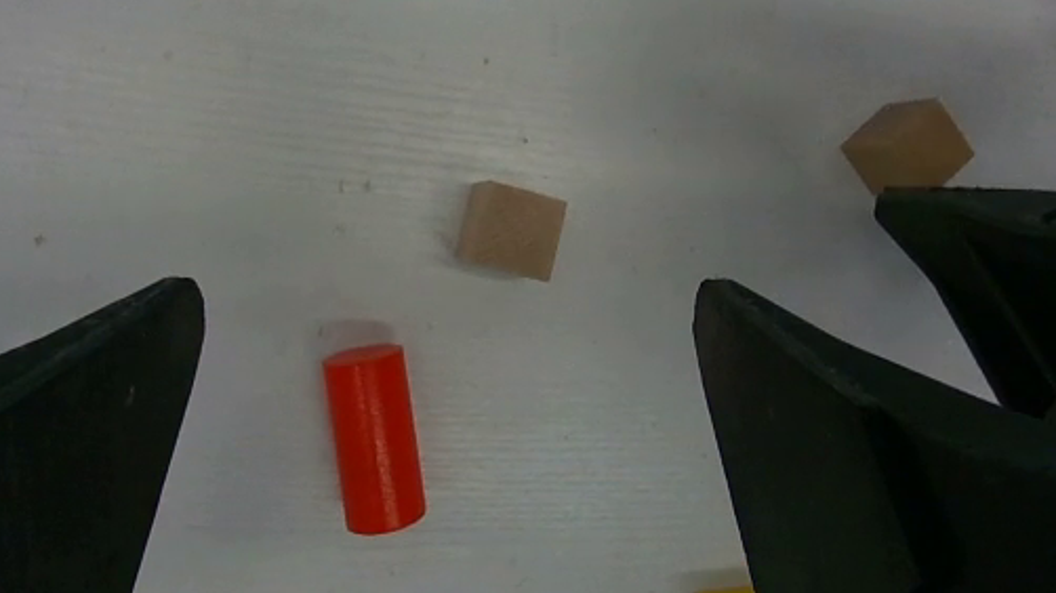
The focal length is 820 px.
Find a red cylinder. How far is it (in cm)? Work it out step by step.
Pixel: (367, 379)
Endpoints: (334, 446), (415, 434)
Span in pixels = sqrt((415 - 334)^2 + (446 - 434)^2) = 82 px
Real span ≈ 2.3 cm
Distance = focal length * real span / span in pixels = 820 * 2.3 / 82 = 23.0 cm
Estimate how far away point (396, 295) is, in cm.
25.5
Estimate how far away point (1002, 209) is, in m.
0.232
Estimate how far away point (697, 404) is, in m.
0.277
